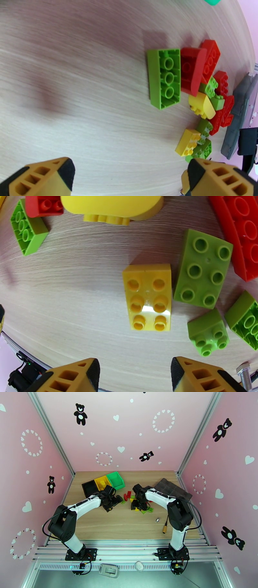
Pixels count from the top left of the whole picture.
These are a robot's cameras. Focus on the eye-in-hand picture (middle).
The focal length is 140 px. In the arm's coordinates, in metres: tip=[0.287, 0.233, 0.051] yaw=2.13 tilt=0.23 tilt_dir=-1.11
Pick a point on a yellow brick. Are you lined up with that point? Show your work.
Yellow brick: at (147, 296)
Spot straight below the gripper: (146, 329)
Offset right in the picture ≈ 0.002 m
Offset up in the picture ≈ 0.043 m
Picture right, in the arm's axes = (cos(yaw), sin(yaw)) = (cos(2.13), sin(2.13)) = (-0.531, 0.848)
Picture up, in the arm's axes = (-sin(yaw), cos(yaw)) = (-0.848, -0.531)
Move = offset right * picture right + offset up * picture up = 0.002 * (-0.531, 0.848) + 0.043 * (-0.848, -0.531) = (-0.038, -0.021) m
Goal = tip + move = (0.287, 0.233) + (-0.038, -0.021) = (0.249, 0.212) m
Distance to move = sqrt((-0.038)^2 + (-0.021)^2) = 0.043 m
Lined up (within 0.02 m)? 0.043 >= 0.02, so no
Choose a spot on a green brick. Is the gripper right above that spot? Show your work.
Green brick: at (202, 269)
Spot straight below the gripper: (146, 329)
Offset right in the picture ≈ 0.036 m
Offset up in the picture ≈ 0.066 m
Picture right, in the arm's axes = (cos(yaw), sin(yaw)) = (cos(2.13), sin(2.13)) = (-0.531, 0.848)
Picture up, in the arm's axes = (-sin(yaw), cos(yaw)) = (-0.848, -0.531)
Move = offset right * picture right + offset up * picture up = 0.036 * (-0.531, 0.848) + 0.066 * (-0.848, -0.531) = (-0.075, -0.005) m
Goal = tip + move = (0.287, 0.233) + (-0.075, -0.005) = (0.212, 0.228) m
Distance to move = sqrt((-0.075)^2 + (-0.005)^2) = 0.075 m
Lined up (within 0.02 m)? 0.075 >= 0.02, so no
